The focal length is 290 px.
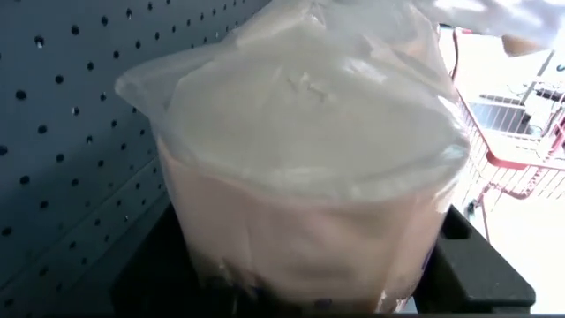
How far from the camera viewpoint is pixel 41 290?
8.71 inches

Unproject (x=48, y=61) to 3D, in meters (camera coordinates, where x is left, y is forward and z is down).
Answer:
(0.151, 0.187, -0.067)

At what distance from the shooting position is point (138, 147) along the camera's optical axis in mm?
274

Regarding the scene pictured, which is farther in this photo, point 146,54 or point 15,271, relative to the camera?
point 146,54

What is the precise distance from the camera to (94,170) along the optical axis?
9.29 inches

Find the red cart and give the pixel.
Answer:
(522,151)

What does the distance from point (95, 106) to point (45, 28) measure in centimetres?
5.9

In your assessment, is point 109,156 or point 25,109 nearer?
point 25,109

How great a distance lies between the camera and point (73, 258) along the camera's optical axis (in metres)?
0.241

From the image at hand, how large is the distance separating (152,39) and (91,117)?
0.093m

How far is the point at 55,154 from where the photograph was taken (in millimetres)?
204

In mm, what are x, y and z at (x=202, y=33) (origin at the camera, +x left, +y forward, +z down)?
(91, 336, -152)

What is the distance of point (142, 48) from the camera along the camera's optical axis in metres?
0.254

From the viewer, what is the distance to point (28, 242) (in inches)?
8.03

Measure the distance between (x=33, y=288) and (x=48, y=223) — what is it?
51 mm

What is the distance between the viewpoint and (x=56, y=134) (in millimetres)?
201

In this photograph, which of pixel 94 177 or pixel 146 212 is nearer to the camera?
pixel 94 177

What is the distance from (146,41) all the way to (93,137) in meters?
0.097
